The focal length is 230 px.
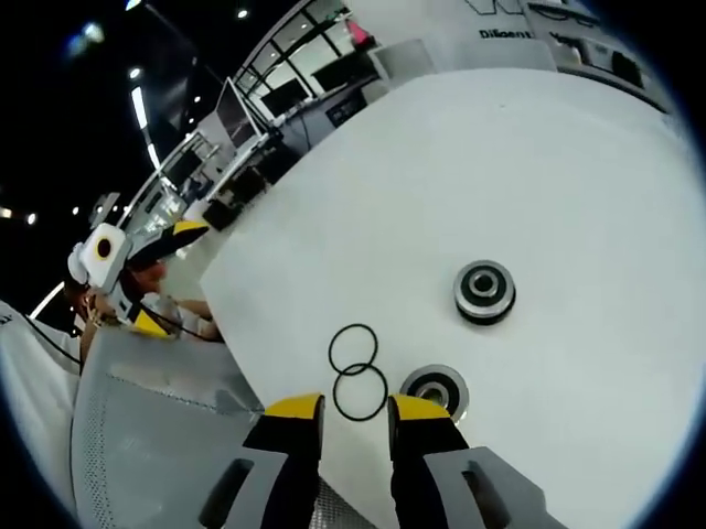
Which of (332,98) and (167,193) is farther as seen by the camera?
(167,193)

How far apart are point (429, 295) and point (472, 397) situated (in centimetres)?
8.2

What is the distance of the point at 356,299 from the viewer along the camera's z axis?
20.4cm

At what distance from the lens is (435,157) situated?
0.271m

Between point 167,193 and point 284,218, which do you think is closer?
point 284,218

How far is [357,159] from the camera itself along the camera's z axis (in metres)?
0.377

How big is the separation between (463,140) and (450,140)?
0.021m

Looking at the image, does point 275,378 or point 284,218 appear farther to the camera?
point 284,218

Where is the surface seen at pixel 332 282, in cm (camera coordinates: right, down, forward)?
(-2.3, 0.0, 23.2)

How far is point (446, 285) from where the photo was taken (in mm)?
169

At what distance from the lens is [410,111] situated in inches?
16.81

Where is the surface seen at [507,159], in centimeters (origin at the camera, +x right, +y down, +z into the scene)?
(18.2, -14.7, 20.6)

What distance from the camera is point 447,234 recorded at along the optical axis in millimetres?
194

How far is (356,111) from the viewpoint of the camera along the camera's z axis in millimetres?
1803

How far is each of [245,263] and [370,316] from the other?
273mm

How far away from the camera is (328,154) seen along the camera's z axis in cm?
47.5

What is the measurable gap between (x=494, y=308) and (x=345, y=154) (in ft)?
1.375
